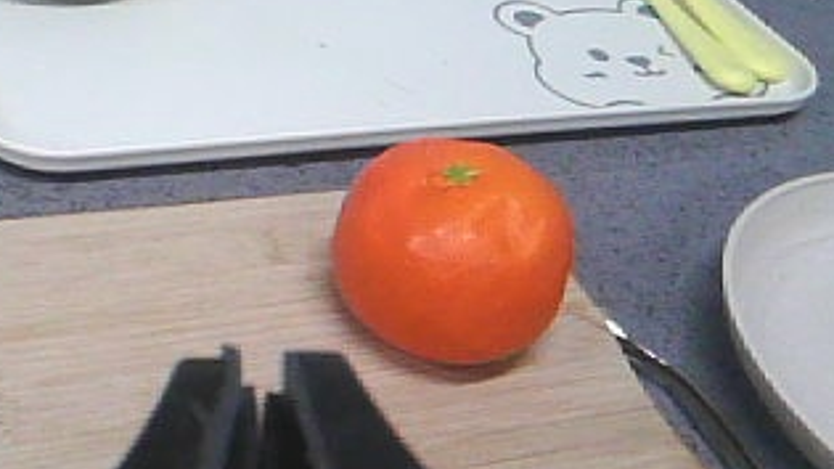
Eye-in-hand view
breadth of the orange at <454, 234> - 6.7 centimeters.
